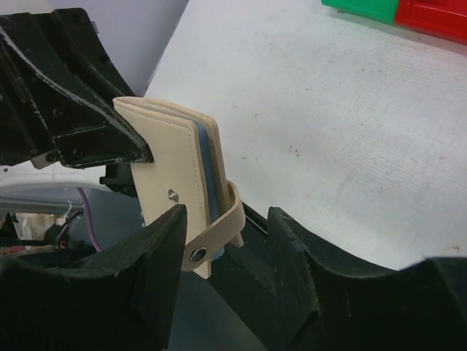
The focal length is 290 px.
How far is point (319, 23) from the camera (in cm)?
47.1
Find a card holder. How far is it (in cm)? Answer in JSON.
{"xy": [171, 164], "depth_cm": 15.9}
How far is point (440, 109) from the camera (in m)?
0.353
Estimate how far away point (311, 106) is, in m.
0.455
